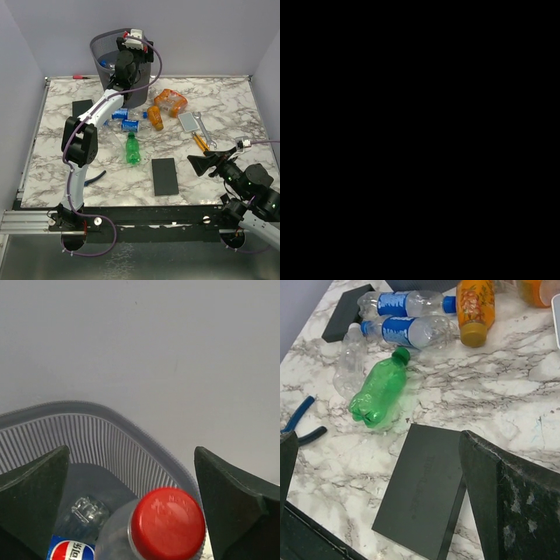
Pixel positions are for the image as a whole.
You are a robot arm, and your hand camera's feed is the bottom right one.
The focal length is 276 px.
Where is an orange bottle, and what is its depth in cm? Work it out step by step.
Pixel: (474, 300)
Endpoints: (457, 309), (494, 309)
Span in pixels = 494 - 457 = 37 px
Actual span: about 6.2 cm
Distance = focal length * actual span / span in pixels = 276 * 6.2 / 37 = 46.2 cm
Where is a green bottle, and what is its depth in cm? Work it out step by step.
Pixel: (380, 389)
Endpoints: (367, 376), (398, 396)
Span in pixels = sqrt((398 - 367)^2 + (396 - 376)^2) = 37 px
Actual span: about 6.2 cm
Distance = focal length * actual span / span in pixels = 276 * 6.2 / 37 = 46.2 cm
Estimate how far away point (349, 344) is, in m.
0.609
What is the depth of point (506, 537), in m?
0.090
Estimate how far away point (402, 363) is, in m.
0.491
